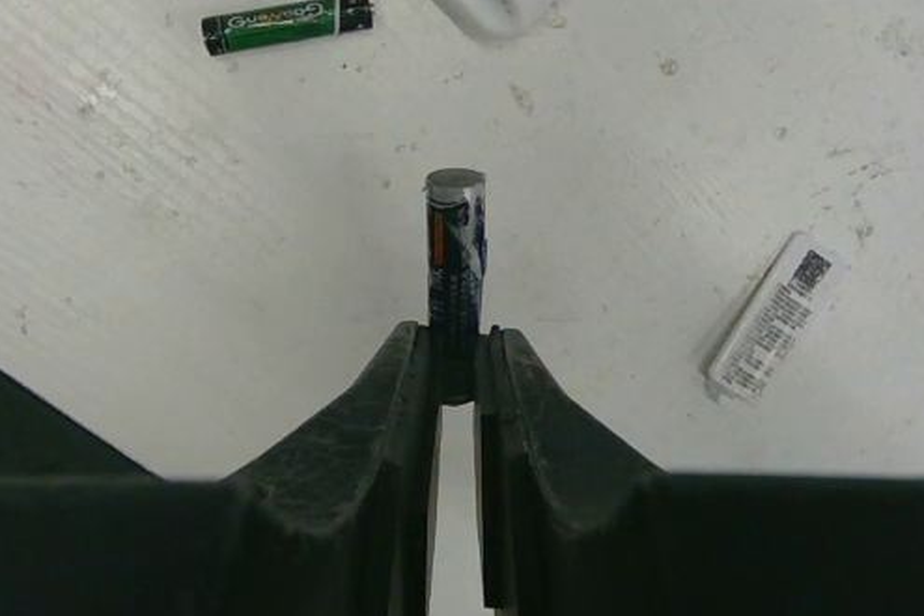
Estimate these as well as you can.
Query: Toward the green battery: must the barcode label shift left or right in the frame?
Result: left
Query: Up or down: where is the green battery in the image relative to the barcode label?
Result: up
